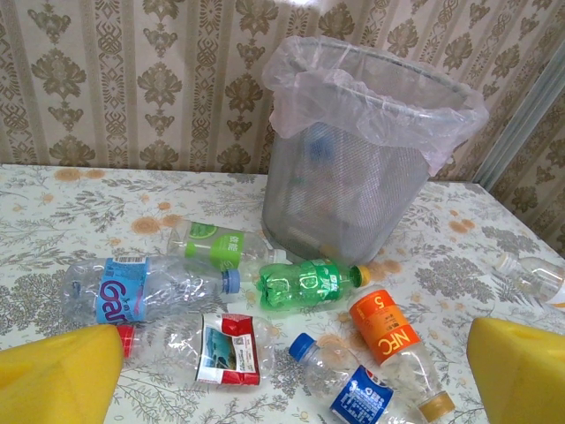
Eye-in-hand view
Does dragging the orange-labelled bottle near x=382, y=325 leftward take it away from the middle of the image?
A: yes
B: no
B
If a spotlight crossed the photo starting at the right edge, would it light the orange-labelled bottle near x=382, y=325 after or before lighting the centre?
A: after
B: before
B
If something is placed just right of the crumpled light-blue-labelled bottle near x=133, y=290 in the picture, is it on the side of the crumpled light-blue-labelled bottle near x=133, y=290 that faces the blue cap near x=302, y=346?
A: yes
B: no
A
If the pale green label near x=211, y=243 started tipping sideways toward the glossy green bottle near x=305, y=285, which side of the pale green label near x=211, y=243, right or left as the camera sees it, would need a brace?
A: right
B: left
A
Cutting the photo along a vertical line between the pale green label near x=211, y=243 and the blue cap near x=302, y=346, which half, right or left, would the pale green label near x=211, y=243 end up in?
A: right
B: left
B
